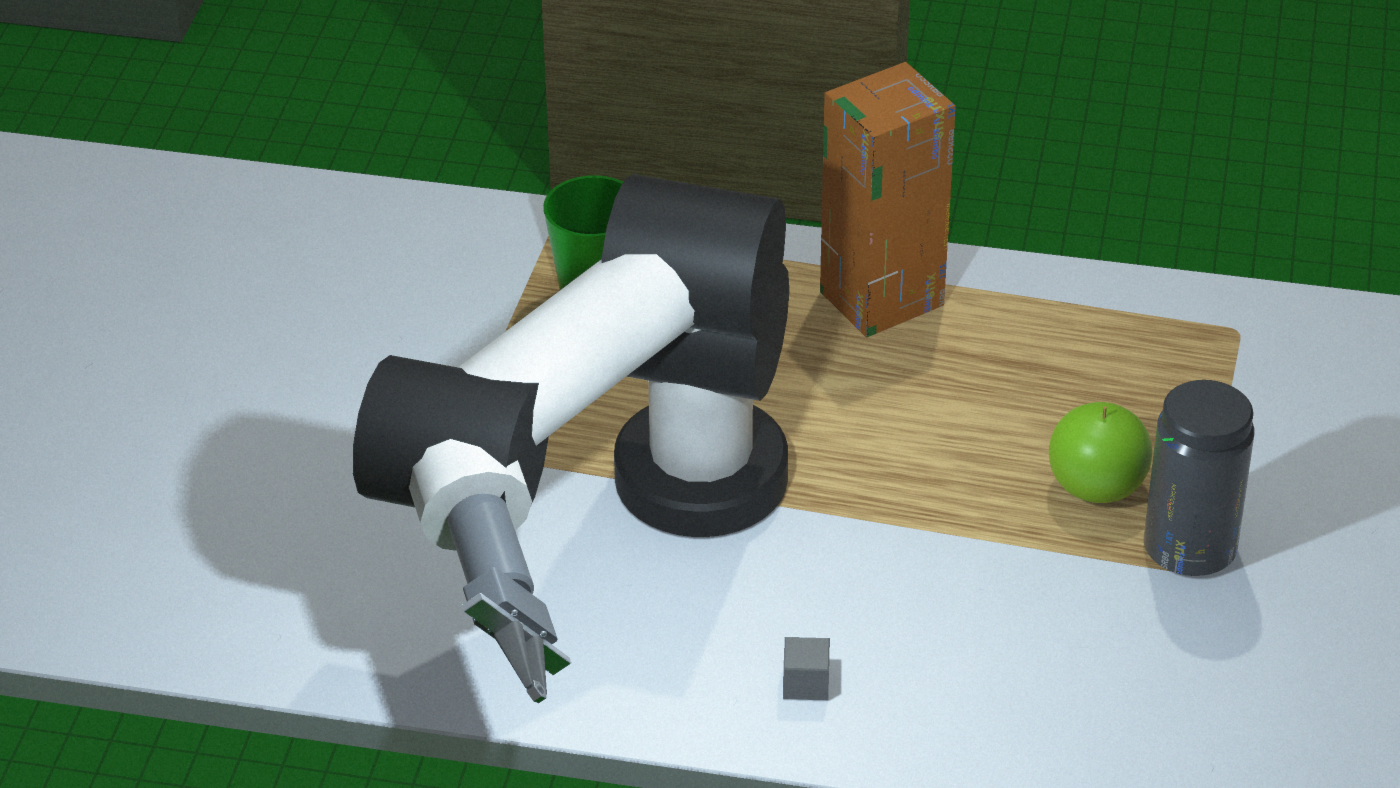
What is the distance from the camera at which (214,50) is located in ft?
14.85

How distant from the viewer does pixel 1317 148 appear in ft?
14.24

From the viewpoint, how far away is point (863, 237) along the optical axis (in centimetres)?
256.3

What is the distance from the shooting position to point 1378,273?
4143mm

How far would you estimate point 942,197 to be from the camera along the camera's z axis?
2.57 meters

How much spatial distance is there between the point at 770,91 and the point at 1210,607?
5.957 feet

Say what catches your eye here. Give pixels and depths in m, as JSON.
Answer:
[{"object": "jar", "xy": [1199, 478], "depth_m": 2.343}, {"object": "nut", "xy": [536, 692], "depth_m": 2.099}]

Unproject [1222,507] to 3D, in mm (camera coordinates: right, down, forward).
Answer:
(384, 83, 2365)

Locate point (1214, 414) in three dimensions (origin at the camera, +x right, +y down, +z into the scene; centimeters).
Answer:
(37.3, 1.5, 233.8)

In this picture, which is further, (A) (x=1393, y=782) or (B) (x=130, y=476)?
(B) (x=130, y=476)

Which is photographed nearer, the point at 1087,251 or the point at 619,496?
the point at 619,496

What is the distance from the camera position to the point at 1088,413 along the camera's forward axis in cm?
244.8

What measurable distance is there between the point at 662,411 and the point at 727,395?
0.177ft

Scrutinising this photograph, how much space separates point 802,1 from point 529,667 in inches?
79.55

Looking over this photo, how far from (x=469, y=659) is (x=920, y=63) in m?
2.28

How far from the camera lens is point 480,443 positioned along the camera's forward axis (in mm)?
2204

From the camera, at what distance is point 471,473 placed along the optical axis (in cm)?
218.7

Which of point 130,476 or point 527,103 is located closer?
point 130,476
